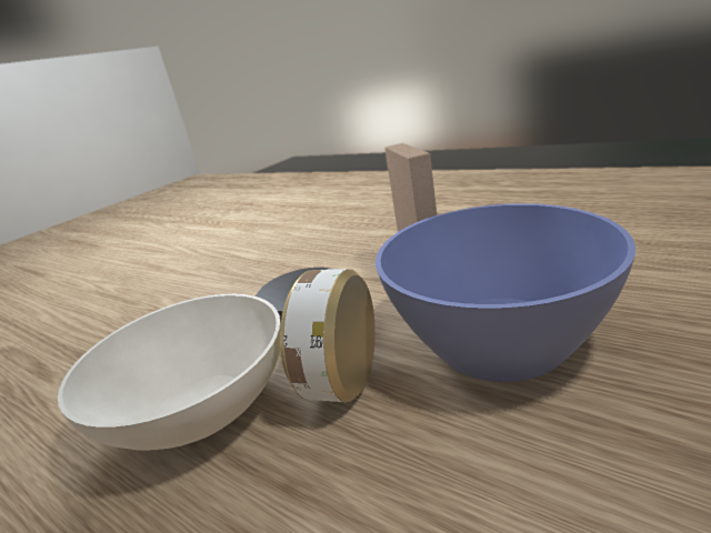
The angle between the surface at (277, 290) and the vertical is 90 deg.
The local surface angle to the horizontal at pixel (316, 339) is 60 deg.
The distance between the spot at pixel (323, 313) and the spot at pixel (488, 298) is 16.7 cm.
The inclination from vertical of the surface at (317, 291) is 71 deg.
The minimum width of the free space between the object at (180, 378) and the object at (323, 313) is 0.9 cm.
